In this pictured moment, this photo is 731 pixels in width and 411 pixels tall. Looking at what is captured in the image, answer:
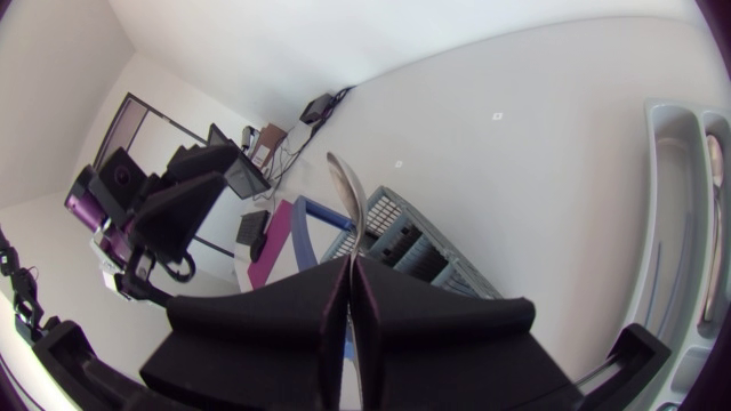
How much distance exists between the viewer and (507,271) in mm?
267

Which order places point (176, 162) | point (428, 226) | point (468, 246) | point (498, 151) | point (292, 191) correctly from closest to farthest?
1. point (176, 162)
2. point (428, 226)
3. point (468, 246)
4. point (498, 151)
5. point (292, 191)

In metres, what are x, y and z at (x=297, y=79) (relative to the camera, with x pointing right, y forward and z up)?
(-0.300, 1.243, 0.590)

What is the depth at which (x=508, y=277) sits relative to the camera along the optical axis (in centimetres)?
26.2

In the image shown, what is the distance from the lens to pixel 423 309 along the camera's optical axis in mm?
44

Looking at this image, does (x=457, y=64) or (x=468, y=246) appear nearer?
(x=468, y=246)

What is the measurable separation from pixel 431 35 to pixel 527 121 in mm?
428

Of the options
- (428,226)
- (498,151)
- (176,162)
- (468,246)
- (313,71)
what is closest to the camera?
(176,162)

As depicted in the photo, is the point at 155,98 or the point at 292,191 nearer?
the point at 292,191

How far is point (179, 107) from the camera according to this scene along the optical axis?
2.236 metres

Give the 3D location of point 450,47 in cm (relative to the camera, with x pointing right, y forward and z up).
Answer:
(26.7, 61.1, 40.6)

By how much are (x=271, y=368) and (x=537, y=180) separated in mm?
363

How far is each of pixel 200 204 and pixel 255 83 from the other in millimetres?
1671

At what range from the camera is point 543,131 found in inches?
11.93

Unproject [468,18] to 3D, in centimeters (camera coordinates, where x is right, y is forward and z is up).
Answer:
(27.6, 48.3, 42.2)

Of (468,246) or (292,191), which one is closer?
(468,246)

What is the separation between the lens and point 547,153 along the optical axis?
286 millimetres

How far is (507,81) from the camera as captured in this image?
39.8cm

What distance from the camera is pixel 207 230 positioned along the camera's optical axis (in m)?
2.562

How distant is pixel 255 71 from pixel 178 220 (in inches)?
58.55

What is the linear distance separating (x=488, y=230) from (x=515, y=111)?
0.211 meters

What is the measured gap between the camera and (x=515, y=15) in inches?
15.47

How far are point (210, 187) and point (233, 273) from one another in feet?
10.145
